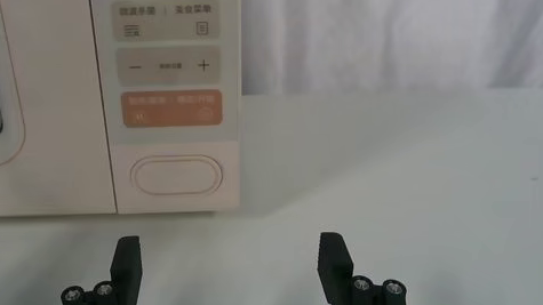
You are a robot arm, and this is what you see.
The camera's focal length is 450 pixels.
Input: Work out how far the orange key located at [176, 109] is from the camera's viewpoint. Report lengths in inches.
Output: around 10.3 inches
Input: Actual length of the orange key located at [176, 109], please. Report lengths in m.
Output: around 0.058 metres
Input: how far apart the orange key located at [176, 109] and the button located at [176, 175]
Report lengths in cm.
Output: around 4.5 centimetres
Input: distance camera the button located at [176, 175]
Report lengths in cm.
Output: around 27.9 centimetres
